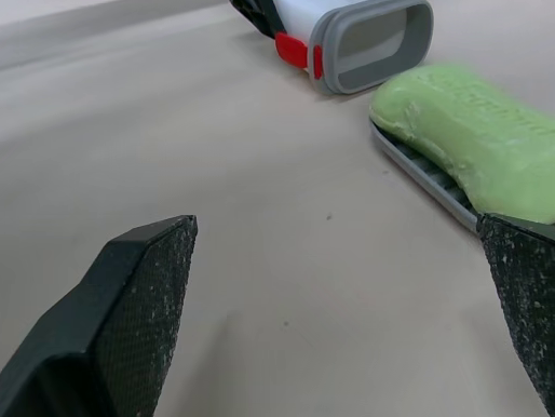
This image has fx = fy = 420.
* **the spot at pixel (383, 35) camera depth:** 21.4 cm.
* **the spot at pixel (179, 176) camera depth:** 19.0 cm.
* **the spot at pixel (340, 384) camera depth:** 10.9 cm.
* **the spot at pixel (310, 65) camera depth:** 20.8 cm.
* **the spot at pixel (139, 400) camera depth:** 7.1 cm.
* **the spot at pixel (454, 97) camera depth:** 15.4 cm.
